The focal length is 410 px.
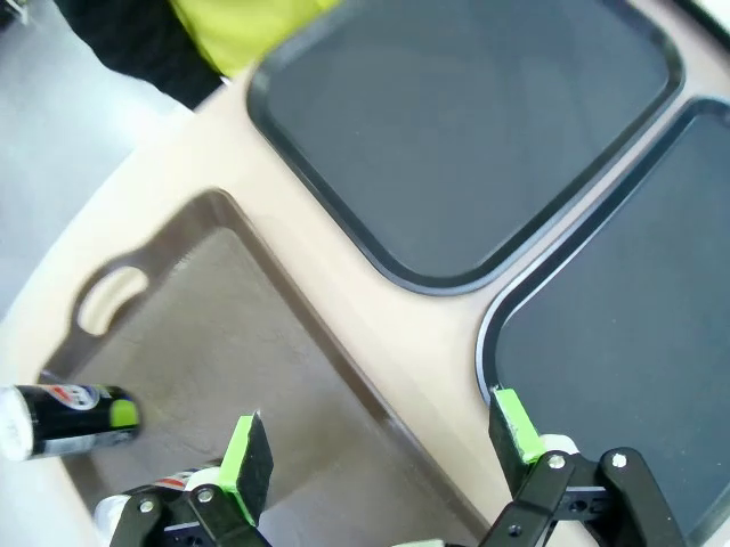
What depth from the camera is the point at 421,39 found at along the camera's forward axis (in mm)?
307

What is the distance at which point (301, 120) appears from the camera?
31.1 centimetres

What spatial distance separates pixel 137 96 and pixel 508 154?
149.7 centimetres

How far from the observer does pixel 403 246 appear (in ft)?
0.922

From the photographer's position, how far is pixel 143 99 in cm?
126.2

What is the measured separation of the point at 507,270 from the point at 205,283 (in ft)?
0.724

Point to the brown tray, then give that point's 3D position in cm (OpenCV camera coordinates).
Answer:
(262,343), at (-7.2, 4.6, 28.6)

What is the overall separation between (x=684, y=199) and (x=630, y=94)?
0.323ft

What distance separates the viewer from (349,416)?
0.267 meters

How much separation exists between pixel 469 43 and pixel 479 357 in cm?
25.0

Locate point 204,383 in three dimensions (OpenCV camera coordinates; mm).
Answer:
(-121, 79, 289)

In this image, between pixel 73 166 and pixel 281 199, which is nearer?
pixel 281 199

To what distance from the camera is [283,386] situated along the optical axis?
0.279m

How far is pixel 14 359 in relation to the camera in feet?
1.116

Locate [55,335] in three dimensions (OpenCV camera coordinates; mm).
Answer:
(-310, 57, 330)

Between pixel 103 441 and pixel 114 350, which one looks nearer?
pixel 103 441

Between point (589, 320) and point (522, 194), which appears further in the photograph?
point (522, 194)

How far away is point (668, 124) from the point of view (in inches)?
10.16
